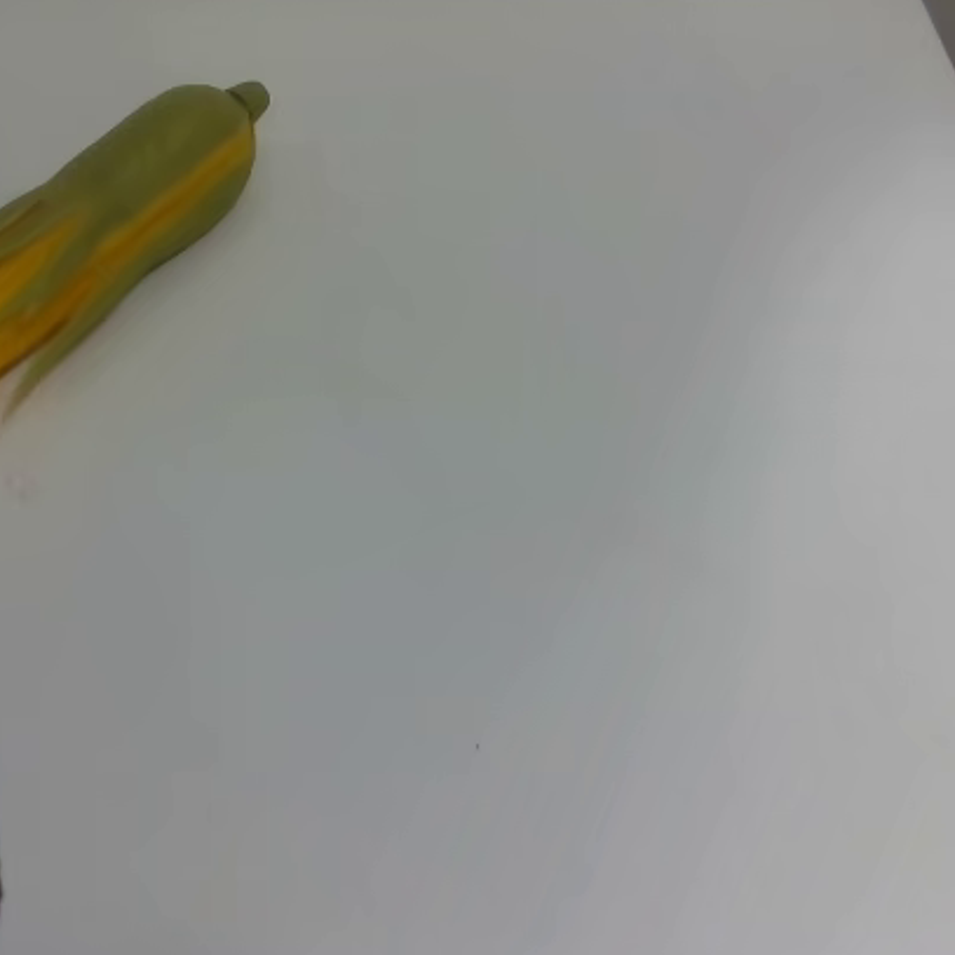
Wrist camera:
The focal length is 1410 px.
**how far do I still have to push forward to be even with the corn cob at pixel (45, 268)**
36.8 cm

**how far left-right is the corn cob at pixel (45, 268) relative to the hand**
15.2 cm to the left

